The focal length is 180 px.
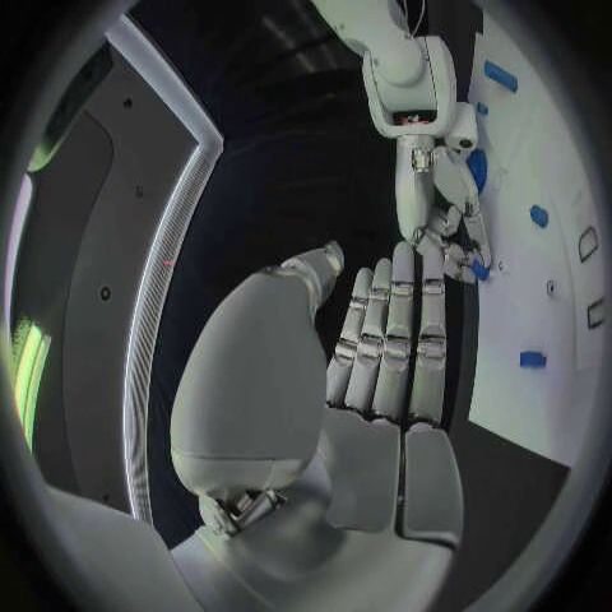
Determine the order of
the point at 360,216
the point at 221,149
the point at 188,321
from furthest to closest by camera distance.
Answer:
the point at 221,149 → the point at 188,321 → the point at 360,216

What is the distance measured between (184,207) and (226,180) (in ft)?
1.238

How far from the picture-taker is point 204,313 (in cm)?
79.0

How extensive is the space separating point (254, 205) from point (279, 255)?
330 mm

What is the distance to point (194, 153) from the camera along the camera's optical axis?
1.016 metres

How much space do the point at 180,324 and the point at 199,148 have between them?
114.6 centimetres

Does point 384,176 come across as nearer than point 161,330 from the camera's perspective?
Yes

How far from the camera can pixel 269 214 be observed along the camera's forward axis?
77.4 centimetres

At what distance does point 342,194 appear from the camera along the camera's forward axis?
2.160 feet

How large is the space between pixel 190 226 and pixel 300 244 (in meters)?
0.949

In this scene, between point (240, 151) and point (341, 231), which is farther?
point (240, 151)

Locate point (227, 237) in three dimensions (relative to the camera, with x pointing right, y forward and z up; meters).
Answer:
(-0.436, 0.846, 0.294)

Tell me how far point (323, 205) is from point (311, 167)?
0.226m

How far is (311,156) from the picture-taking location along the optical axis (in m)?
0.772

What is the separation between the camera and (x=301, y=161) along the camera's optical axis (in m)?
0.786

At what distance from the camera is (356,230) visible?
607 mm

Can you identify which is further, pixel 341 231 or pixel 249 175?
pixel 249 175

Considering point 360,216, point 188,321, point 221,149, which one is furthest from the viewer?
point 221,149

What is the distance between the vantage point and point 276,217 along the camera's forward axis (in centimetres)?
75.6

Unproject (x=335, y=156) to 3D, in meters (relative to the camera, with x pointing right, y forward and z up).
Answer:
(0.128, 0.718, 0.580)

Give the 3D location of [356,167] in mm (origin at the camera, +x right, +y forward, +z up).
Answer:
(208, 663, 491)

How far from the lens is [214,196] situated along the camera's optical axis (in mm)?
1012

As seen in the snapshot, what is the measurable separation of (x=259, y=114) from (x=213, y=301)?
45.31 inches
